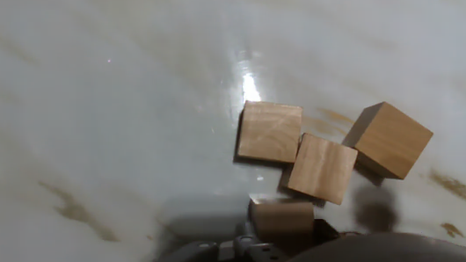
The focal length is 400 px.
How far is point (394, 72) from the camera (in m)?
0.237
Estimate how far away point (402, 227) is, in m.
0.232
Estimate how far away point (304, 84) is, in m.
0.236
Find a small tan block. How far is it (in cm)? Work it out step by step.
Location: (320, 176)
Edge pixels: (296, 160), (349, 178)
Size in the image = √((349 - 296)² + (178 - 160)²) = 56 px
Physical size ≈ 2.9 cm
Distance = focal length · physical size / size in the image = 400 · 2.9 / 56 = 20.7 cm
